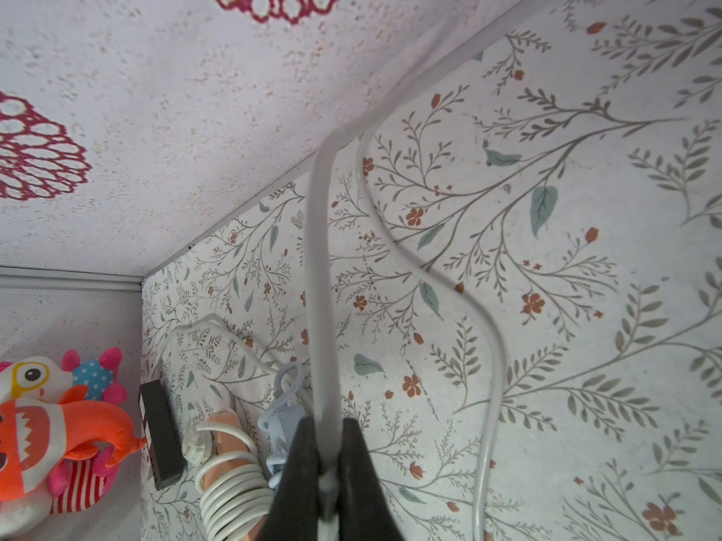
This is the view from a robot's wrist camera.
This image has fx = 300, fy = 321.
Query: Let me know the depth of pixel (283, 132).
Result: approx. 352 millimetres
Query: How far from the camera would you say pixel (619, 456) is?
Result: approx. 189 millimetres
Query: Depth reading at pixel (588, 387)?
Result: approx. 198 millimetres
Query: quick q: pixel (87, 337) under 1000 millimetres from the cam? (yes/no)
Result: yes
Query: Going by depth from the camera, is pixel (78, 463) the nearer one relative to pixel (127, 202)? (yes/no)
Result: no
